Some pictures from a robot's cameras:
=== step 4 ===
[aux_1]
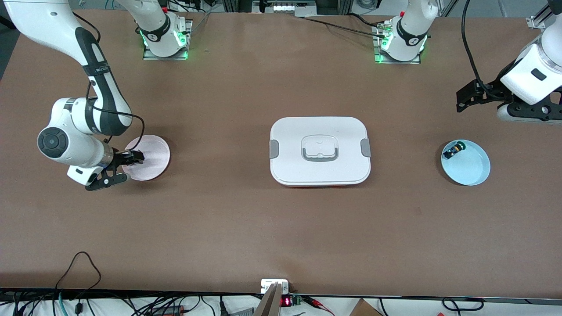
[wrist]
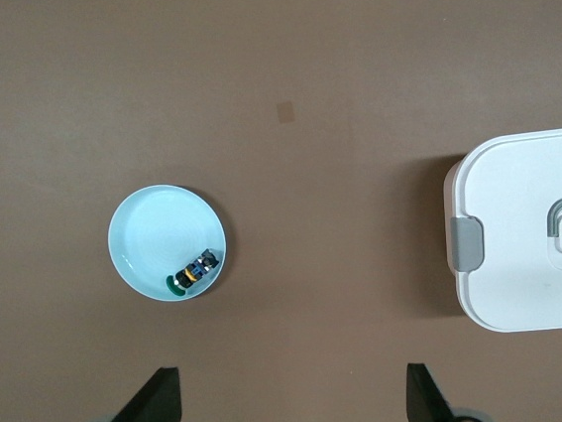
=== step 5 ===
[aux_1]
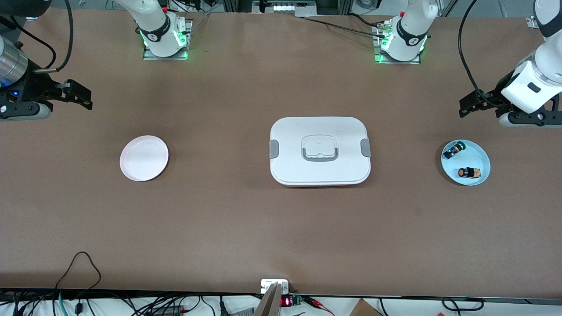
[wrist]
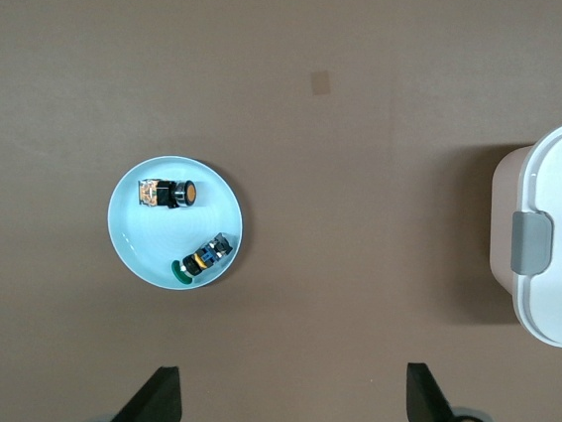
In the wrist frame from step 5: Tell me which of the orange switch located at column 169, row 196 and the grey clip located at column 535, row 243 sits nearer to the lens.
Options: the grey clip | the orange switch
the grey clip
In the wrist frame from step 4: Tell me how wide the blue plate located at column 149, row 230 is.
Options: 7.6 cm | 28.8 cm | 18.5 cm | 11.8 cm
18.5 cm
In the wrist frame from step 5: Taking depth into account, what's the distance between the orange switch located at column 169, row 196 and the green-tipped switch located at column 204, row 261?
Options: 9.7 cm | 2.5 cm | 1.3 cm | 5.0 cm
9.7 cm
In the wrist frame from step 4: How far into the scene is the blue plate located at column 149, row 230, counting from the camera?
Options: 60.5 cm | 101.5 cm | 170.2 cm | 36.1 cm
60.5 cm
